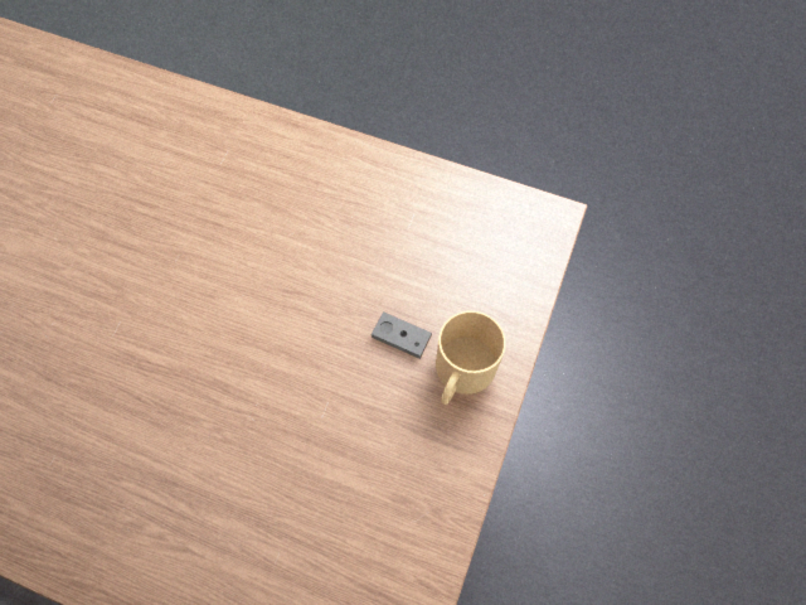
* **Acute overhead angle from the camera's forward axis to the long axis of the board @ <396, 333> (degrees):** 66
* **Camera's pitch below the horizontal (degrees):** 64
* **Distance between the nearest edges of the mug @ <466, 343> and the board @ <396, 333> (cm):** 1.9
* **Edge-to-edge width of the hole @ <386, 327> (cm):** 2.0
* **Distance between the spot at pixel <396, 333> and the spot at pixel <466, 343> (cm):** 10.3
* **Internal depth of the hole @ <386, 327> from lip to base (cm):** 0.5
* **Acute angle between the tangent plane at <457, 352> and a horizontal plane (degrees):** 0
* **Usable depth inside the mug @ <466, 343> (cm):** 8.3
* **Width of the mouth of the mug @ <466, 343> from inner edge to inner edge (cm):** 8.3
